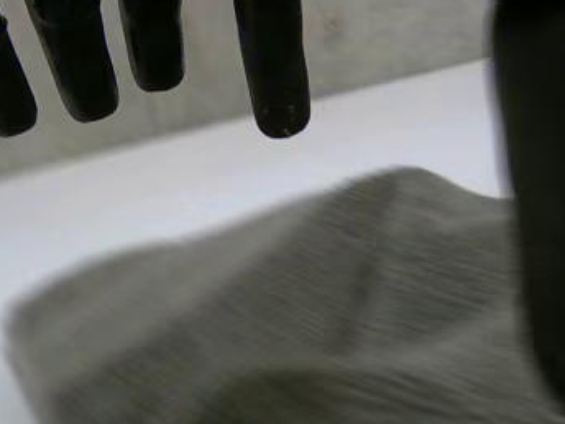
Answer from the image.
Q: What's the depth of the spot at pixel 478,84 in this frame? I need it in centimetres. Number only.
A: 73.3
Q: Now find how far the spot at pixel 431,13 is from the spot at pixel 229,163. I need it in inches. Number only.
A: 14.1
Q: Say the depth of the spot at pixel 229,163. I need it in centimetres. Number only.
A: 58.2
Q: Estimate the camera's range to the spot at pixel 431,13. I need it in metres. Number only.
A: 0.789
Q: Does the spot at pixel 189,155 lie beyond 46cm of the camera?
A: Yes.
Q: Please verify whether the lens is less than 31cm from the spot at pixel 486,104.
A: No.
